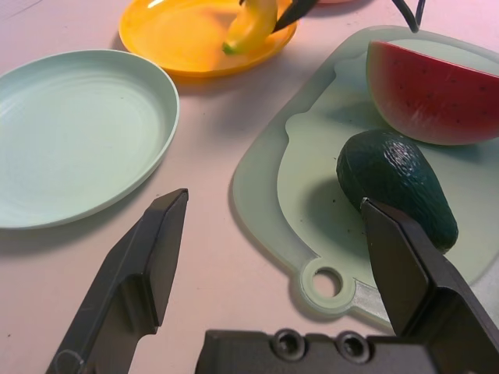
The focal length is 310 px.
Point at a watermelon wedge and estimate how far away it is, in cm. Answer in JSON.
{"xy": [439, 101], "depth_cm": 21.3}
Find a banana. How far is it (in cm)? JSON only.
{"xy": [253, 23], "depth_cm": 29.0}
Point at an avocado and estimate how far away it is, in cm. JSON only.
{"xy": [382, 167], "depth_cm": 16.8}
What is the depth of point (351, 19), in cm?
35.3
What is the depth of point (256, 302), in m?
0.183
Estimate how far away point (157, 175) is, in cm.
24.1
